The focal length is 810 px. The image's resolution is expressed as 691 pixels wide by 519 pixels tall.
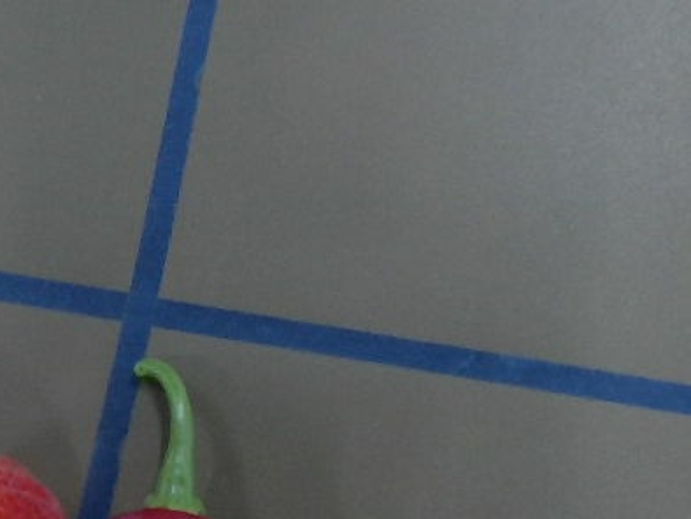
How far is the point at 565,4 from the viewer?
28.8 centimetres

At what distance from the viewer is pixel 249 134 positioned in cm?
28.3

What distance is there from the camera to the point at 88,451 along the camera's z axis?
0.866ft

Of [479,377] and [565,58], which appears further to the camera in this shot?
[565,58]

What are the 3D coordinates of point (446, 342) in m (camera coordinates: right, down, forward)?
(0.033, 0.028, 0.266)

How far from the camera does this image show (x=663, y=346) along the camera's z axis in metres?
0.263

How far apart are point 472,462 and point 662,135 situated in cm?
13.0

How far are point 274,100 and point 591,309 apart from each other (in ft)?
0.427

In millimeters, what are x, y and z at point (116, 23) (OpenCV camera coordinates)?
(-81, -84, 293)

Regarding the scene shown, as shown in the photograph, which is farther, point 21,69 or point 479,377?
point 21,69

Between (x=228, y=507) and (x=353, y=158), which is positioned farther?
(x=353, y=158)

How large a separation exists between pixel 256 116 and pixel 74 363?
103mm

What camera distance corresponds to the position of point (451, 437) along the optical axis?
0.854 ft

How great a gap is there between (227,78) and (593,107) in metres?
0.129

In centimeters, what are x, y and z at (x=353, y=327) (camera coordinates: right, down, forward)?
(0.3, 2.2, 26.9)

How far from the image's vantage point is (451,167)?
27.8 cm

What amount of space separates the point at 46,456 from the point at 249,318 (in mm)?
78

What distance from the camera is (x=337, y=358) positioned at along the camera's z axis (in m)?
0.267

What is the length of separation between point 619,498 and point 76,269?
194 millimetres

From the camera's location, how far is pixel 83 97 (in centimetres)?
28.8

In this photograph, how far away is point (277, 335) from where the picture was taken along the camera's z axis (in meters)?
0.269
